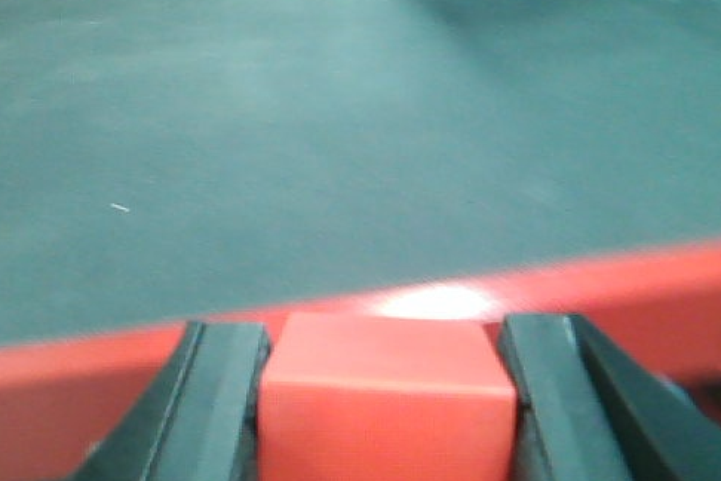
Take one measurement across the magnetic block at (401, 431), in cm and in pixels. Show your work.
Physical size ≈ 3.2 cm
Edges: (258, 430), (513, 433)
Size in pixels = √((513 - 258)² + (433 - 430)²) = 255 px
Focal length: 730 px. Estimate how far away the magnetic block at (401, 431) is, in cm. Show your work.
Depth = focal length × physical size / size in pixels = 730 × 3.2 / 255 = 9.2 cm
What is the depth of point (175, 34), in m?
1.021
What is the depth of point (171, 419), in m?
0.086
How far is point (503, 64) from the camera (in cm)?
88.9
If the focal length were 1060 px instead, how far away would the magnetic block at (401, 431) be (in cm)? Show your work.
Depth = focal length × physical size / size in pixels = 1060 × 3.2 / 255 = 13.3 cm
